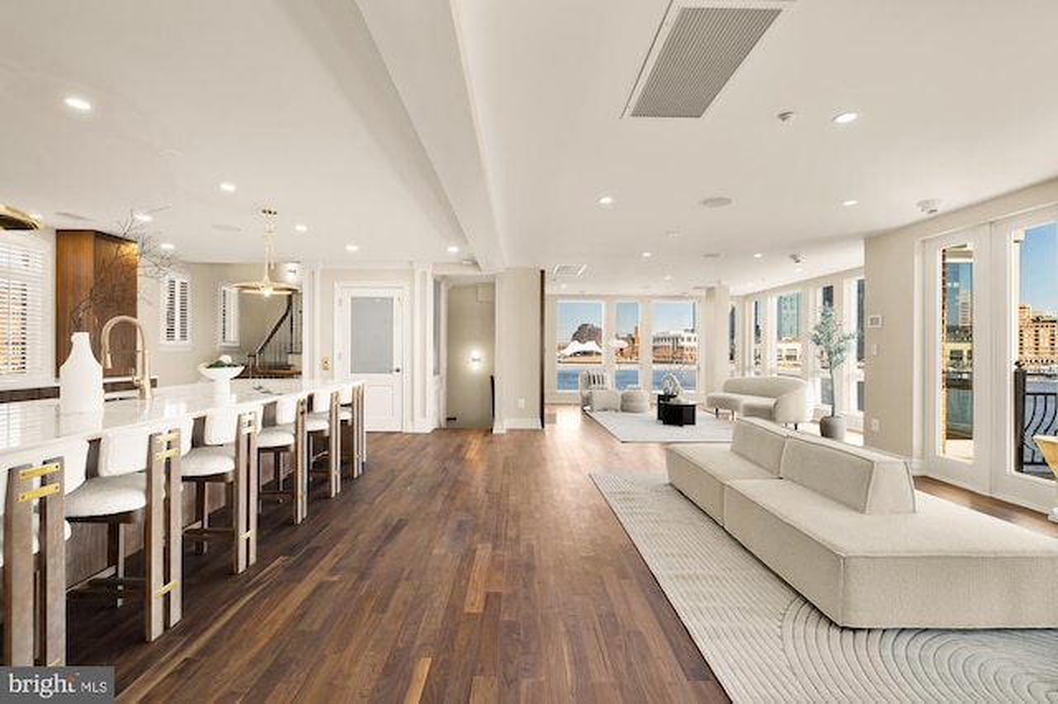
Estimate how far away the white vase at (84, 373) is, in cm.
250.0
